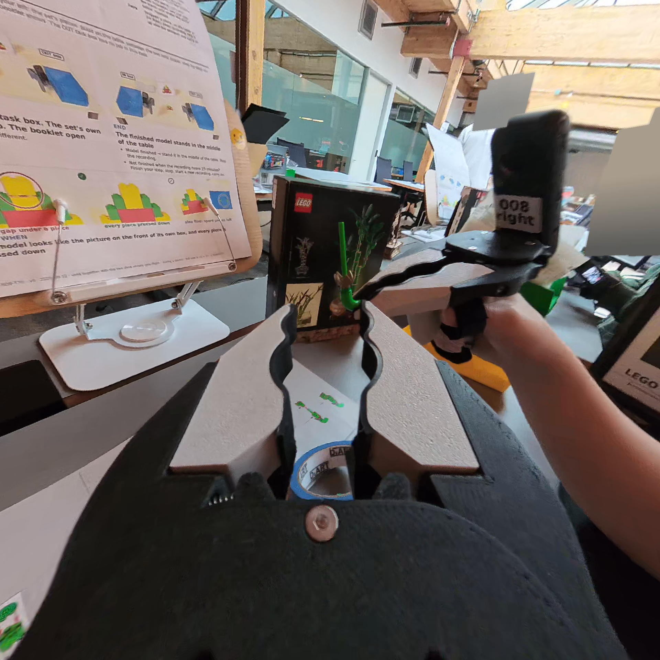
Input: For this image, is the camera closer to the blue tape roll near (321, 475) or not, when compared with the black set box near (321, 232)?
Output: Yes.
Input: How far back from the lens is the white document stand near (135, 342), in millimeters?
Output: ~423 millimeters.
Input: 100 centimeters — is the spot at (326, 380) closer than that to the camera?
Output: Yes.
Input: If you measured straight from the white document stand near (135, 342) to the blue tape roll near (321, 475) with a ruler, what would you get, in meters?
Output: ~0.339 meters.
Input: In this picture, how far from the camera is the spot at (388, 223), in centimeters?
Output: ~45.8 centimeters.
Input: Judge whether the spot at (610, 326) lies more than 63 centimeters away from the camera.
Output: Yes.
